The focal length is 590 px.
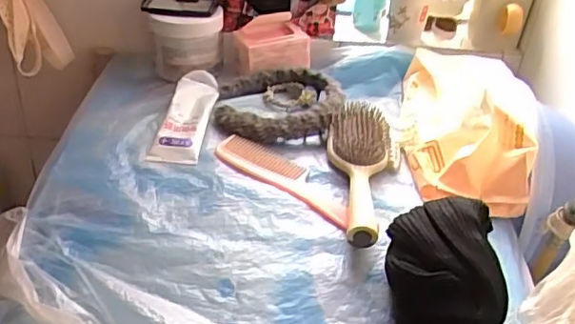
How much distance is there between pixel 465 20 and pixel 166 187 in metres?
0.57

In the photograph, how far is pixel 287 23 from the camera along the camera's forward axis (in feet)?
2.70

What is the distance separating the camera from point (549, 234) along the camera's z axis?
0.64 metres

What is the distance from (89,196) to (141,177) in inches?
2.27

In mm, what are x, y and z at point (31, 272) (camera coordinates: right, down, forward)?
(-235, 101, 544)

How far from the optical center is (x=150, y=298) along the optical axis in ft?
1.77

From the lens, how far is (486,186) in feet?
2.08

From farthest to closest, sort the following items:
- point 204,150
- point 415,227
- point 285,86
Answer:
point 285,86 > point 204,150 > point 415,227

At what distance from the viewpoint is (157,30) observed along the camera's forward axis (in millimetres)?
803

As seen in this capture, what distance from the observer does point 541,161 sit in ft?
2.10

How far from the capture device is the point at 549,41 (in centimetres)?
82.6

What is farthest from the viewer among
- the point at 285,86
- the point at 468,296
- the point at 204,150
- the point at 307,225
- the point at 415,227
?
the point at 285,86

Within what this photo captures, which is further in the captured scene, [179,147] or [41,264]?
[179,147]

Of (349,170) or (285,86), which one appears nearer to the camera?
(349,170)

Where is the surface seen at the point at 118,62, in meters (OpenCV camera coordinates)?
(-0.244, -0.144, 0.857)

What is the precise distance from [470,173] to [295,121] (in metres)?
0.20

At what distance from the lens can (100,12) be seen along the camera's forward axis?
1086 millimetres

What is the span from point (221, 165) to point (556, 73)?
494mm

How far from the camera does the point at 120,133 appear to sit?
0.70 metres

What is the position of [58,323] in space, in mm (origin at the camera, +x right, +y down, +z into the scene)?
(-192, 135, 497)

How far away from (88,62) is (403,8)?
0.46m

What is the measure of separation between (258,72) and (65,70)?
295 millimetres
